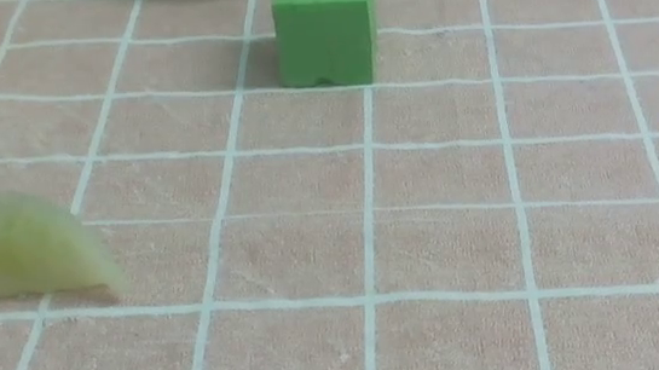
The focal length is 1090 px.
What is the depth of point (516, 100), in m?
0.41
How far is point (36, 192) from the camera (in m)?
0.37
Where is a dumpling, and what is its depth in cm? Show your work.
Location: (9, 249)
Edge pixels: (7, 191), (17, 297)
Size in the image = √((17 - 7)² + (297 - 191)²) = 106 px
Actual size ≈ 3.2 cm
Distance = focal length · actual size / size in the image = 1090 · 3.2 / 106 = 32.9 cm
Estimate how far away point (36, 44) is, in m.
0.45
